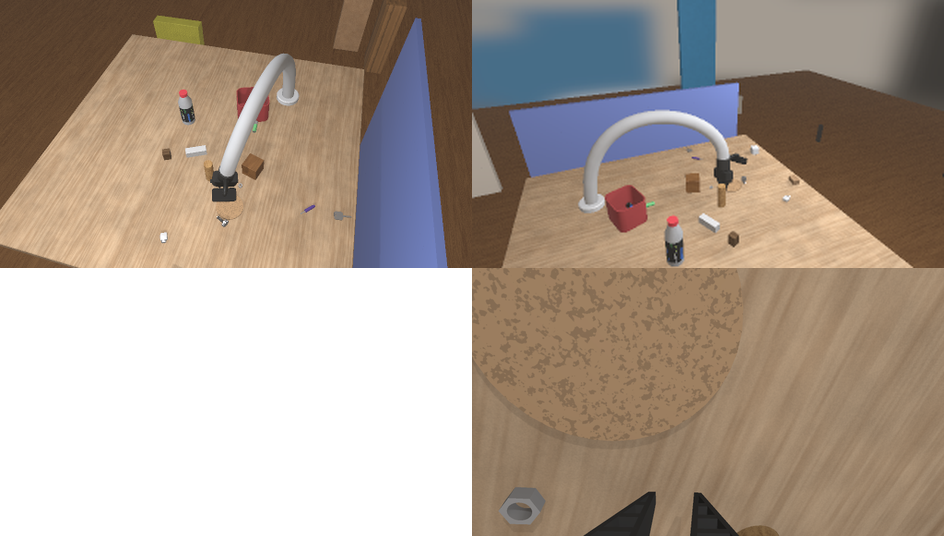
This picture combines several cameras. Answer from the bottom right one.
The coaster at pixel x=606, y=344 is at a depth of 10 cm.
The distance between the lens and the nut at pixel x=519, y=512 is 12 cm.
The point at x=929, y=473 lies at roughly 16 cm from the camera.
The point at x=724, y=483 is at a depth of 14 cm.
